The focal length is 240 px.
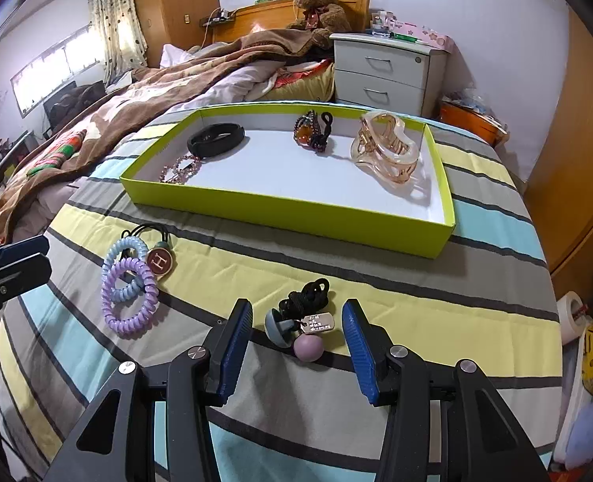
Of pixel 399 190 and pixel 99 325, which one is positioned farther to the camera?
pixel 399 190

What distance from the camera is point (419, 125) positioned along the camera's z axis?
8.18 inches

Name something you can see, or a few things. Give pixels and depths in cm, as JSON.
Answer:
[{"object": "tag", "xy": [305, 323], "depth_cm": 11.3}, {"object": "lime-green tray", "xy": [289, 213], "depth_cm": 15.2}]

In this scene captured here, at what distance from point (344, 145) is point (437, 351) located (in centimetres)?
20.4

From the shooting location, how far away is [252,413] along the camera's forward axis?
9.8cm

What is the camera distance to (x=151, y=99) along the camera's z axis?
0.68 metres

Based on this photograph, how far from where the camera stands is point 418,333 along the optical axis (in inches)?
4.60

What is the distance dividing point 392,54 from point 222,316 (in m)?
0.96

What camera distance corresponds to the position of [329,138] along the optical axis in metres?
0.24

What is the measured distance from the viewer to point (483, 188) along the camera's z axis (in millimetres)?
187

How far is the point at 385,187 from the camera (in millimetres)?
191

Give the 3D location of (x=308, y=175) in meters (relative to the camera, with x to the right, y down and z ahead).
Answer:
(0.010, -0.057, 0.205)

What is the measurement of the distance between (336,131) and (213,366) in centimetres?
25.0

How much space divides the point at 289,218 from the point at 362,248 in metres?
0.05

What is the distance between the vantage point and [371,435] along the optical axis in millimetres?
86

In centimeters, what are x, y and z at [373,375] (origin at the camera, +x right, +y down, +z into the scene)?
(2.5, 4.4, 6.7)

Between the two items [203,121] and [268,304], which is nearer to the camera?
[268,304]
